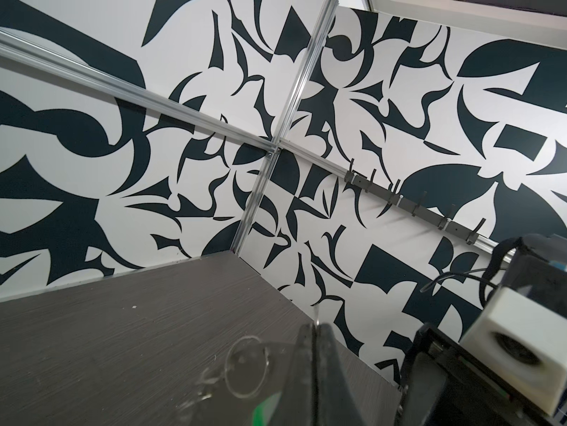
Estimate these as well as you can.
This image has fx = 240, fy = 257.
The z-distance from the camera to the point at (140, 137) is 57.8 cm.
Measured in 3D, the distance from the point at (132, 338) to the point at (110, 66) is 48.6 cm.
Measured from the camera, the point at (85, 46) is 44.3 cm away.
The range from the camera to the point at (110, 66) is 47.7 cm.
